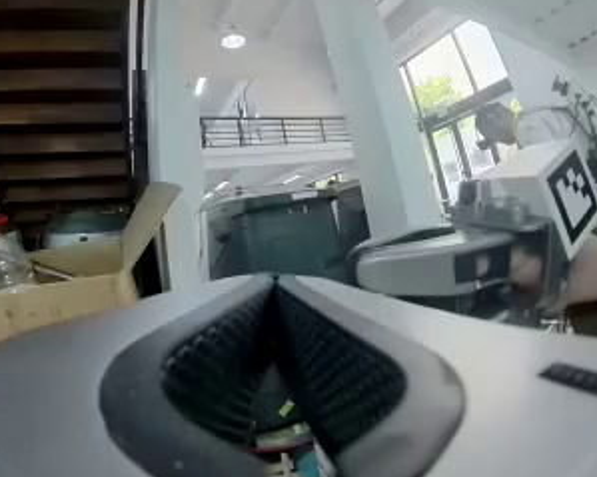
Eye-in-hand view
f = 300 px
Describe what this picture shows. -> A wide-angle view past a gripper's dark ridged fingers shows a bright indoor space with white pillars, an open cardboard box on the left, an upper level with a railing, and a person beside a white cube bearing a black-and-white marker on the right.
is the cardboard box at (32, 302) further away than 0.25 m from cam -> yes
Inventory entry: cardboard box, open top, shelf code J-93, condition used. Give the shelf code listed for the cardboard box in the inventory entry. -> The shelf code listed for the cardboard box is J-93.
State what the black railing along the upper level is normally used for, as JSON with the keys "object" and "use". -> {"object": "black railing", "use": "keeping people from falling off the edge of the upper level"}
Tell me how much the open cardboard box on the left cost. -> I can't tell what the cardboard box cost from a photo.
Does the camera see the surface at (390, 114) at a greater distance than the surface at (280, 154)? -> no
